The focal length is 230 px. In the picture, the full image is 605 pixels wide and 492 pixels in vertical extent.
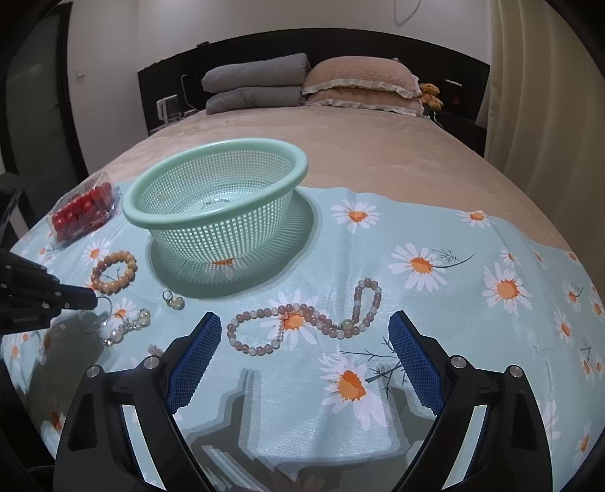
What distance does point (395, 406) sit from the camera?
0.121 meters

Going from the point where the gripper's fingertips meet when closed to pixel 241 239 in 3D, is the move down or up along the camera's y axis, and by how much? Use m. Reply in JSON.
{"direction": "up", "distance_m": 0.048}

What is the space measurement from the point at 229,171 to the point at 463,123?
1.554 meters

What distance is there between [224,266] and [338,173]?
0.251m

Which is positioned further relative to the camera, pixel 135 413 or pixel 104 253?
pixel 104 253

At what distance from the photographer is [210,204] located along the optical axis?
309 mm

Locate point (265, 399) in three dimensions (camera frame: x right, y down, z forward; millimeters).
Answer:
(-24, 98, 132)

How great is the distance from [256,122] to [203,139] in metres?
0.242

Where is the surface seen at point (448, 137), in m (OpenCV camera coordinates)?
(0.592, -0.462, 0.718)

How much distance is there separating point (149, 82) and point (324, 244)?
2451 millimetres

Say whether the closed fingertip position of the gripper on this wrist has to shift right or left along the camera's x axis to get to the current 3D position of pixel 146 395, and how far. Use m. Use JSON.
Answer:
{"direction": "left", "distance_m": 0.051}

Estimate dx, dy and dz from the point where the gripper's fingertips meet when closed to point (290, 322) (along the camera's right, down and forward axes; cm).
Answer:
(-0.9, 2.0, 5.3)

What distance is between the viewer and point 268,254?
23.4 cm

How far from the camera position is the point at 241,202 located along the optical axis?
0.164 meters

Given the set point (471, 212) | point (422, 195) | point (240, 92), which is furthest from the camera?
point (240, 92)

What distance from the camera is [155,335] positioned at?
6.51 inches

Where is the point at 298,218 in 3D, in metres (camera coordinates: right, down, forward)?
(-0.003, -0.039, 0.272)

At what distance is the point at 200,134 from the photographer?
69.8cm

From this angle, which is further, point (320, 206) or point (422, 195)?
point (422, 195)

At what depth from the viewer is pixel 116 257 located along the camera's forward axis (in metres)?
0.233

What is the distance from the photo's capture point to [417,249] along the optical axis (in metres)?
0.223

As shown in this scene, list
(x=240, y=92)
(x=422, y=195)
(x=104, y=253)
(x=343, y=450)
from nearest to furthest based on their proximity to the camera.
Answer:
(x=343, y=450) → (x=104, y=253) → (x=422, y=195) → (x=240, y=92)

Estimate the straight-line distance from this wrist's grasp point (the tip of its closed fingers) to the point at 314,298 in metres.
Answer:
0.068

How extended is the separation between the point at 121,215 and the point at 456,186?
59.3 centimetres

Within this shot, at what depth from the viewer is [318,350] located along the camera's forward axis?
0.530 feet

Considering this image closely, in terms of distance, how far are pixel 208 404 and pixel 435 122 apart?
1.507m

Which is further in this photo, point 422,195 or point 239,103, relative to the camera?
point 239,103
